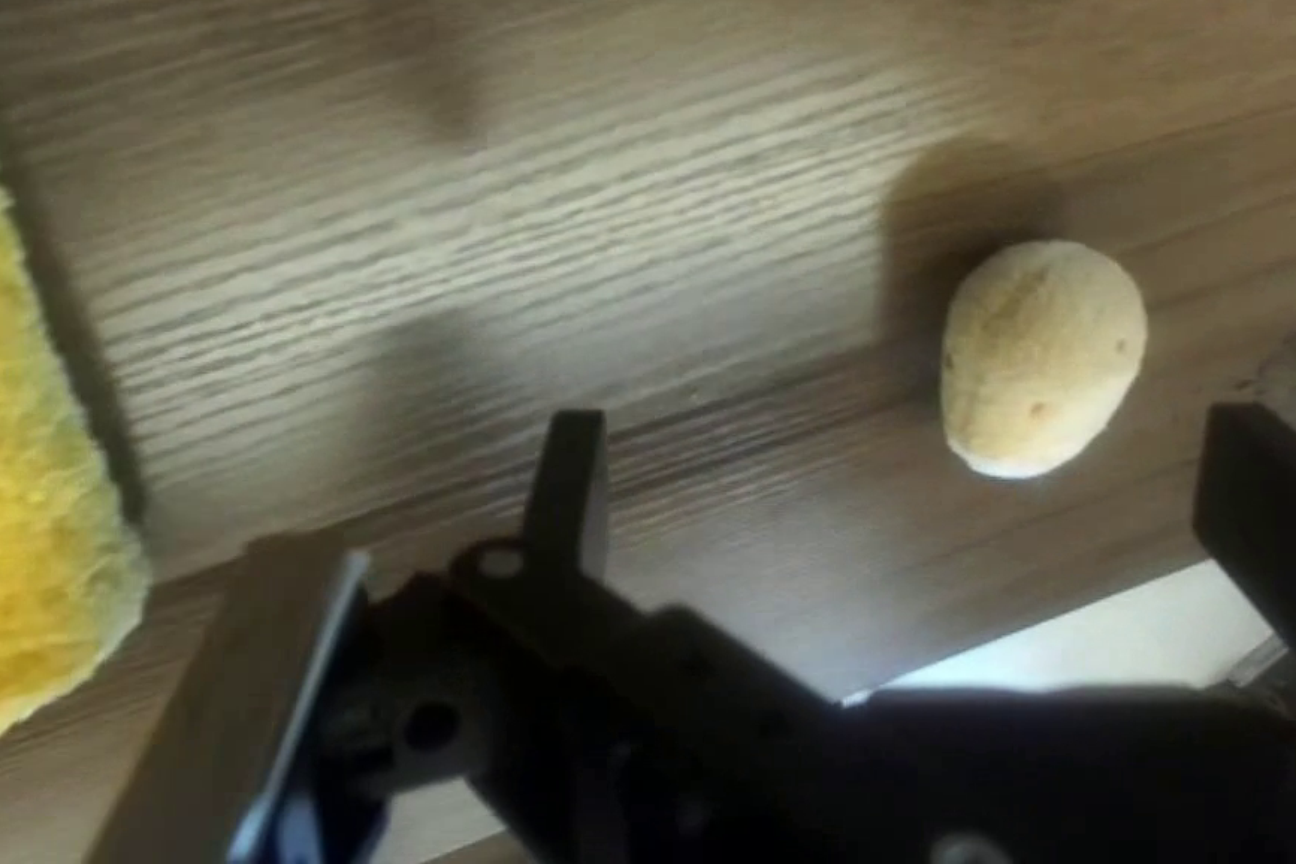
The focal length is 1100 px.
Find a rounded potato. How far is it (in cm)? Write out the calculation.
Position in the image: (1042, 365)
Opposite edges: (940, 355), (1142, 364)
Size in pixels = sqrt((1142 - 940)**2 + (364 - 355)**2) = 202 px
Actual size ~ 4.0 cm
Depth = focal length * actual size / size in pixels = 1100 * 4.0 / 202 = 21.8 cm
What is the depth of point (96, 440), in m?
0.179
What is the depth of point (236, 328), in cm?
17.4
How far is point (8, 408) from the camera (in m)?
0.161
